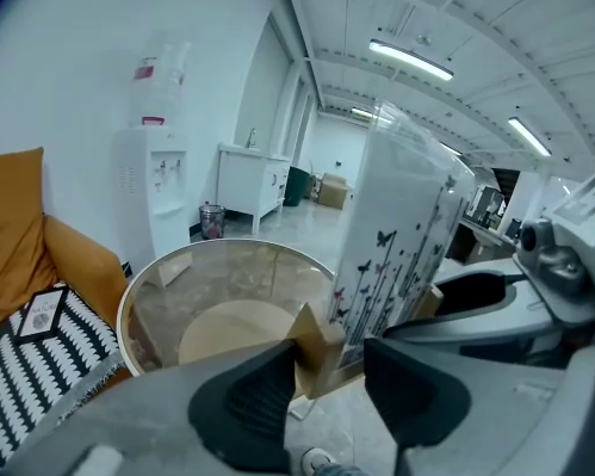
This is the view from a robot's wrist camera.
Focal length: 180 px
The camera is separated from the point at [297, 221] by 8 ft.
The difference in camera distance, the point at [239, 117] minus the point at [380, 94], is -4 ft.
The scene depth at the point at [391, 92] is 9 ft.
